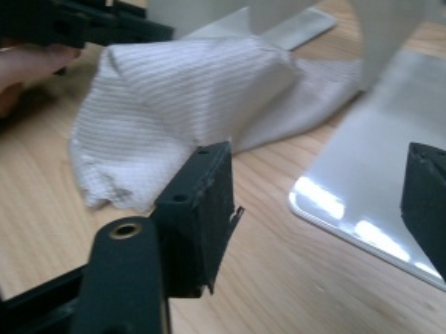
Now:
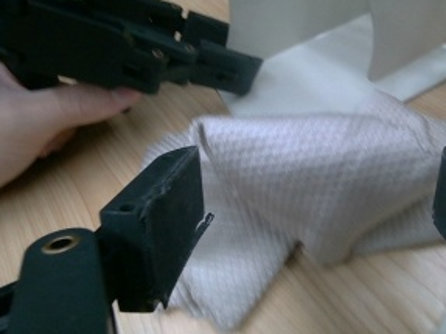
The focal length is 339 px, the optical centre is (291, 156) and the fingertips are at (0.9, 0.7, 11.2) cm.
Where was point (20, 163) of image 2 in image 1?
out of view
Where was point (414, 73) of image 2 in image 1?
[294, 32]
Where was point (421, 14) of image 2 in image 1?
out of view
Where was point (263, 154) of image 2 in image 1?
[155, 65]
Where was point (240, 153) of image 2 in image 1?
[139, 66]
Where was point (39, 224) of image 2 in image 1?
out of view
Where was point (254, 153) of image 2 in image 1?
[149, 65]
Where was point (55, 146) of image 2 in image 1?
[1, 110]
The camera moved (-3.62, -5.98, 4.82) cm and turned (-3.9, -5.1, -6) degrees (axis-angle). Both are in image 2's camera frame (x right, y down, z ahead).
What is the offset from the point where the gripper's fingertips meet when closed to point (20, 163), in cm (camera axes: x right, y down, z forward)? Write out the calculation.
Match in image 1: out of view, so can't triangulate
Depth ≈ 17.6 cm
Right of the camera = (x - centre x) * depth / focal length = (20 - 291) * 17.6 / 339 = -14.1 cm
Down from the camera = (y - centre y) * depth / focal length = (163 - 156) * 17.6 / 339 = 0.4 cm
From the fingertips = (right, down, depth) - fingertips = (-14.1, 0.4, 17.6) - (0.9, 0.7, 11.2) = (-15.0, -0.3, 6.4) cm
Between the fingers? no
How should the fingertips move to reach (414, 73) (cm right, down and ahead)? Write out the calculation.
Match in image 1: (294, 32)
Lens distortion: small
Corrected for the turn = (294, 32) rotated by (3.9, 5.1, 6) degrees = (339, 7)
Shift in x = 339 - 414 = -75 px
Pixels from centre = 339 - 291 = 48 px
Depth = (focal length * move right - pixels from centre * move ahead) / shift = (339 * (-3.62) - 48 * 4.82) / (-75) = (-1227.18 - 231.36) / (-75) = -1458.54 / (-75) = 19.4 cm
Right of the camera = (x - centre x) * depth / focal length = (414 - 291) * 19.4 / 339 = 7.0 cm
Down from the camera = (y - centre y) * depth / focal length = (73 - 156) * 19.4 / 339 = -4.7 cm
From the fingertips = (right, down, depth) - fingertips = (7.0, -4.7, 19.4) - (0.9, 0.7, 11.2) = (6.1, -5.4, 8.2) cm
Between the fingers? no
